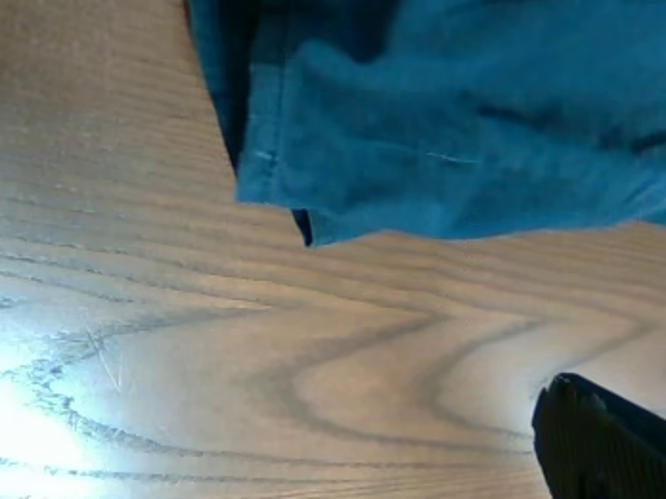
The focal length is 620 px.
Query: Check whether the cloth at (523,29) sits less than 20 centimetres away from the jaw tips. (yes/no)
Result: No.
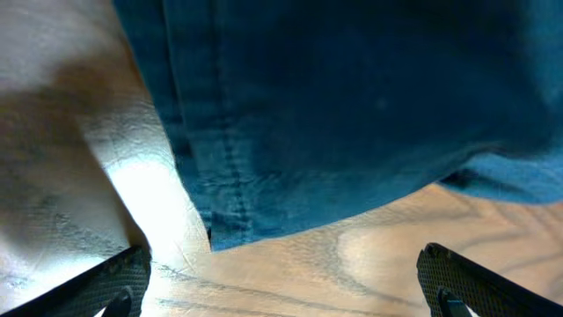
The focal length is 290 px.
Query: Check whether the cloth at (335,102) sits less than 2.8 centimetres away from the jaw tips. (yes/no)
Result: No.
